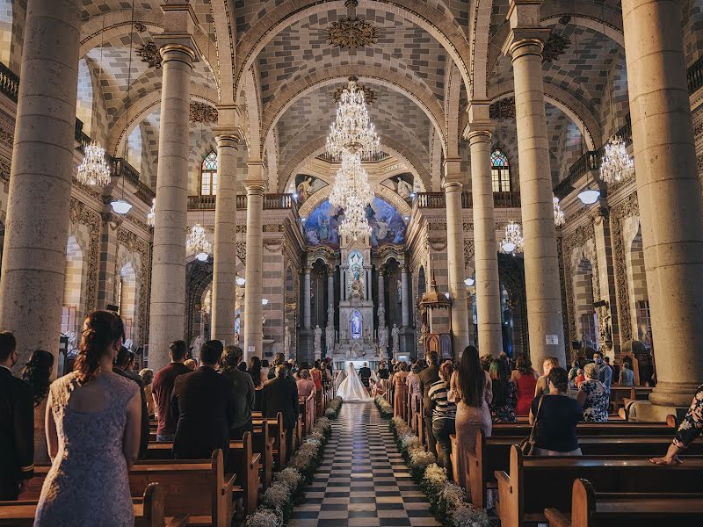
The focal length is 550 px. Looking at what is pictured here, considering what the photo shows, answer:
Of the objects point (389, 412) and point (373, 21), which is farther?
point (373, 21)

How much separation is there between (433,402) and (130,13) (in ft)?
47.1

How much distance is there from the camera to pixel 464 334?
62.5 feet

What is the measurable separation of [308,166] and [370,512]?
26.1 m

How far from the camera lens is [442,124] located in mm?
19677

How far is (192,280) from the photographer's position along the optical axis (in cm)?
3112

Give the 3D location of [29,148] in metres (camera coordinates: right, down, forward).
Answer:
(-3.16, -1.12, 5.43)

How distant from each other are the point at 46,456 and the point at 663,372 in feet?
18.9

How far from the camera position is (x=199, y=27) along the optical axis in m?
14.0

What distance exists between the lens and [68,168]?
566 centimetres

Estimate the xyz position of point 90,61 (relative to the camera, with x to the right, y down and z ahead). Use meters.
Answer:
(-8.72, -6.78, 18.53)

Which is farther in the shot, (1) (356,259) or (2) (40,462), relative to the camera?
(1) (356,259)

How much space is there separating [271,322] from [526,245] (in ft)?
50.4

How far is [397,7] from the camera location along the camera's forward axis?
15590 millimetres

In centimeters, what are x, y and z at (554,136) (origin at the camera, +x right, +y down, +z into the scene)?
(864, -542, 2355)

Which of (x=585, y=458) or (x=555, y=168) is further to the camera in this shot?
(x=555, y=168)

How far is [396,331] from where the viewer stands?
33460 mm

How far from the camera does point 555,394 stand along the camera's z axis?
4612 millimetres

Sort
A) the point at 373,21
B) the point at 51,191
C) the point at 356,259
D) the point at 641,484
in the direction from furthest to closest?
the point at 356,259
the point at 373,21
the point at 51,191
the point at 641,484

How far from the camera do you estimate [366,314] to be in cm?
3512

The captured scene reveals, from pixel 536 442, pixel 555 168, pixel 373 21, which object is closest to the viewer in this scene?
pixel 536 442

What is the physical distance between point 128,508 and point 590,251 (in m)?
20.9

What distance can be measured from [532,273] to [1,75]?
13.0 metres
